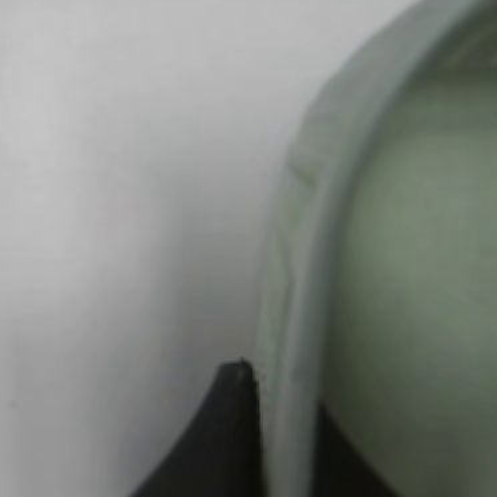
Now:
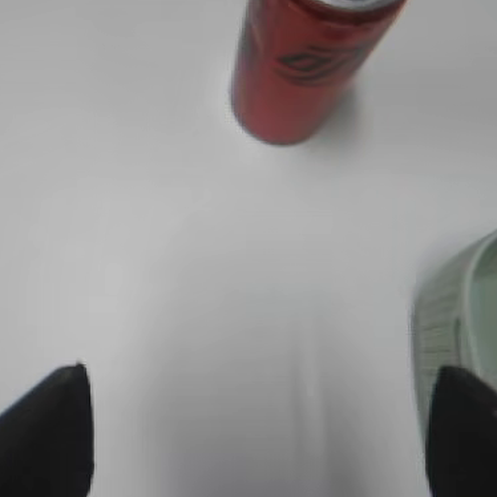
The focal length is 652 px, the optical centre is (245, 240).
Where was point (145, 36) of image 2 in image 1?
out of view
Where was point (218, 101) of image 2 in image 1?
out of view
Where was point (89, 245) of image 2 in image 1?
out of view
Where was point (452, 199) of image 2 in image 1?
out of view
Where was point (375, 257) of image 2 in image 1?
out of view
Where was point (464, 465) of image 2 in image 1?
on the gripper
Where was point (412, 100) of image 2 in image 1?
out of view
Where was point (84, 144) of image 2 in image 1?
out of view
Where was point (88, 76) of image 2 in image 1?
out of view
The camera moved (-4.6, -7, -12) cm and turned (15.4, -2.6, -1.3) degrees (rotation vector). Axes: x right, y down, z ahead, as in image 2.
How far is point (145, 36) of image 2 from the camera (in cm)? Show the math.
In image 1: out of view, so can't triangulate
Depth ~ 35.6 cm
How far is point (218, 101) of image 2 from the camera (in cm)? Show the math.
In image 1: out of view, so can't triangulate
Depth ~ 35.5 cm
